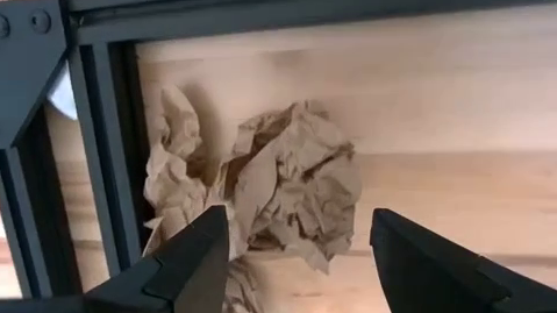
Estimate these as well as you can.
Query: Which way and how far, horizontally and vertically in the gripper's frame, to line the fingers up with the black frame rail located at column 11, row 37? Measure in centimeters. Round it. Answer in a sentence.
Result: Aligning the claw with the black frame rail located at column 11, row 37 in the gripper's own frame takes 12 cm left and 5 cm up.
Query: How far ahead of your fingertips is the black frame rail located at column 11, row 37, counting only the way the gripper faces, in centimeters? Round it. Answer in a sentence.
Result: In the gripper's forward direction, the gap from the tips to the black frame rail located at column 11, row 37 measures 6 cm.
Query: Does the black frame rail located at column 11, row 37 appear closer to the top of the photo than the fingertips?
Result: Yes.
